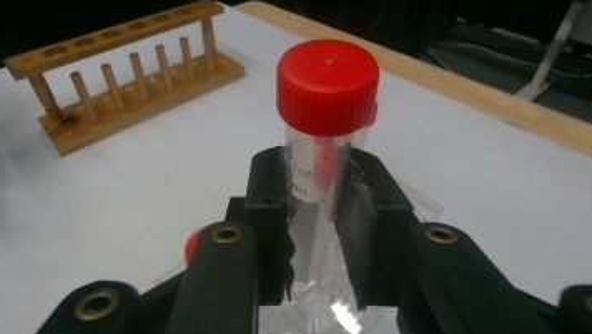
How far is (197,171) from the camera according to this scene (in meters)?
0.346

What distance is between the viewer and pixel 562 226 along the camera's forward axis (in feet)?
1.005

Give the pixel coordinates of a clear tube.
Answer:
[323,176]

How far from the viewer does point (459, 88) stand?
495 millimetres

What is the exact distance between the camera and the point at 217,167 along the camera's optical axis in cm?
35.2

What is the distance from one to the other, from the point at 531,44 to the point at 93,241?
89.59 inches

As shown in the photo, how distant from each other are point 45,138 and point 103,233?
0.554 feet

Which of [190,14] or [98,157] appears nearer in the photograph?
[98,157]

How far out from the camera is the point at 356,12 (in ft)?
5.107

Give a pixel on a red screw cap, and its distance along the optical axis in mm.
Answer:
[328,85], 56 mm

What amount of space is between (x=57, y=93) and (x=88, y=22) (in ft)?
2.676

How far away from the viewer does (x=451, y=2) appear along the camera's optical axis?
5.702ft

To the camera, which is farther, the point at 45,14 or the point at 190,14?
the point at 45,14

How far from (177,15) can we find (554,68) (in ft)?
6.059

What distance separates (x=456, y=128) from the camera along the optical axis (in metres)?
0.401

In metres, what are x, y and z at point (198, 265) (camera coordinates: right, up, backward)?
(-0.017, -0.017, -0.061)

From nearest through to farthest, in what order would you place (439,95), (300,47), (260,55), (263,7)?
1. (300,47)
2. (439,95)
3. (260,55)
4. (263,7)

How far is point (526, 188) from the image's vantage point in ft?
1.107

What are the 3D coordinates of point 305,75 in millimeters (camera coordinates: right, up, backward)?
(1, 14, -57)
